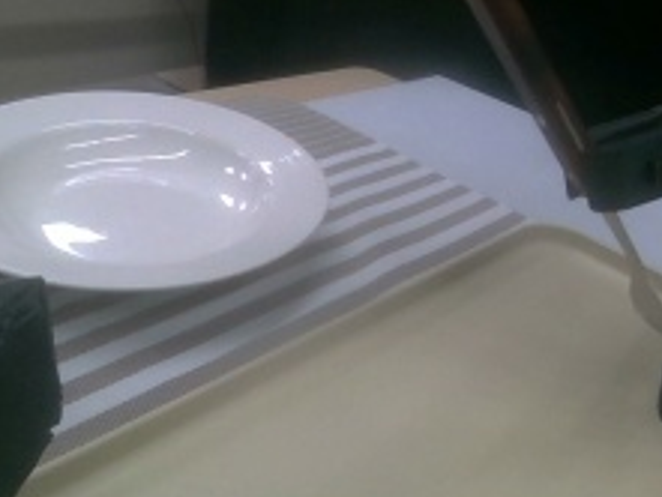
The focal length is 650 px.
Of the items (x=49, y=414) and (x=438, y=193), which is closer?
(x=49, y=414)

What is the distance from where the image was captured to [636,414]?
298mm

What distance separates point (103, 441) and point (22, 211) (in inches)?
6.69

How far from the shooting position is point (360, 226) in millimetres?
402

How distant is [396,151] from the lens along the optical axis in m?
0.51

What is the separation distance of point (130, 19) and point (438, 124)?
4.232ft

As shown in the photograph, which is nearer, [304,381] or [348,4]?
[304,381]

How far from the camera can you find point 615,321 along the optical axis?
1.171 feet

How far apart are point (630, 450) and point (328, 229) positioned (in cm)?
19.7

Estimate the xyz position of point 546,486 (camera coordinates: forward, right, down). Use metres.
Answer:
(0.253, 0.083, 0.092)

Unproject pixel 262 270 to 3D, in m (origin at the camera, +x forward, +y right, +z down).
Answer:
(0.343, -0.037, 0.012)

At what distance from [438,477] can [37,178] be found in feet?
0.88

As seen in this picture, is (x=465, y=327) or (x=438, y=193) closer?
(x=465, y=327)

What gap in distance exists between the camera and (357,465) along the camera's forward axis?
0.801 ft

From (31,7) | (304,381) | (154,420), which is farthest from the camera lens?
(31,7)

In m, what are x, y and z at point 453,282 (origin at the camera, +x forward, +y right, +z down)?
(0.358, 0.066, 0.019)

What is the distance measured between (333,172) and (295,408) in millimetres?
233

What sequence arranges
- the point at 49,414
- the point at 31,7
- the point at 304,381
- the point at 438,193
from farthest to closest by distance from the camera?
the point at 31,7
the point at 438,193
the point at 304,381
the point at 49,414

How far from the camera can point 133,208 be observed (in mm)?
364

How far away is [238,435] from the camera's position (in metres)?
0.24

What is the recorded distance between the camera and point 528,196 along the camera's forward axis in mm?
481

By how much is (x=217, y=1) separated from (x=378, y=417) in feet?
4.99

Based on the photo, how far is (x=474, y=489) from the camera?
245 millimetres
